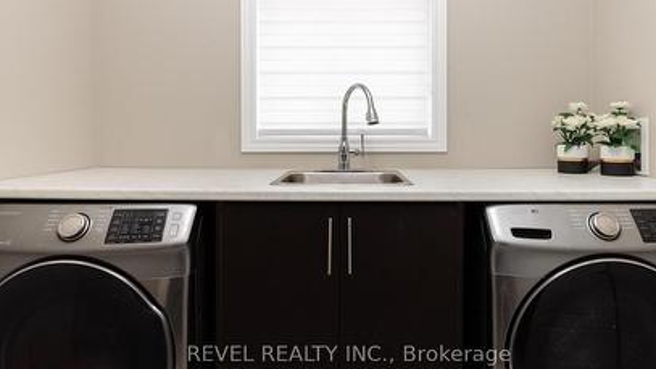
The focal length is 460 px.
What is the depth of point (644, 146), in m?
1.749
